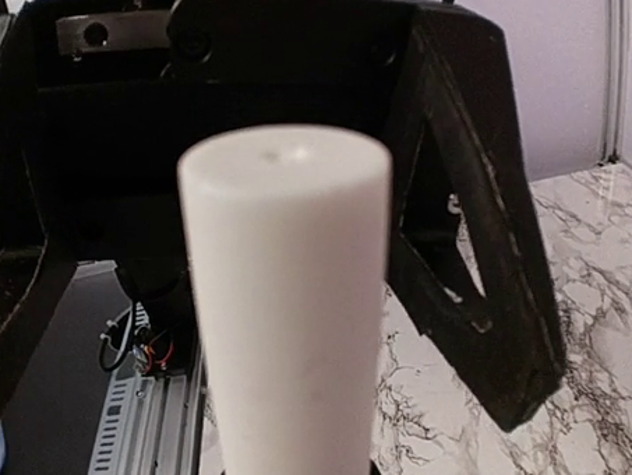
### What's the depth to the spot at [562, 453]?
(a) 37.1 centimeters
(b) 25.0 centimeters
(a)

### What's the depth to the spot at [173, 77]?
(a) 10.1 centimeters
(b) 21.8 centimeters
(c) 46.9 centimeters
(a)

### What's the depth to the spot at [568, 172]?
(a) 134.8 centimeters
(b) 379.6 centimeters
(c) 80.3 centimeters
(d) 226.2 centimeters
(c)

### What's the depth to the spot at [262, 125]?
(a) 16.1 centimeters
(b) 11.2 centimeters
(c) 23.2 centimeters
(b)

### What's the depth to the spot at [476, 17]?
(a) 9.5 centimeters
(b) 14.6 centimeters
(a)

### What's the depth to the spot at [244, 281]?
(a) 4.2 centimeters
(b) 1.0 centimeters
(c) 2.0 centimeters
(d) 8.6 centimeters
(a)

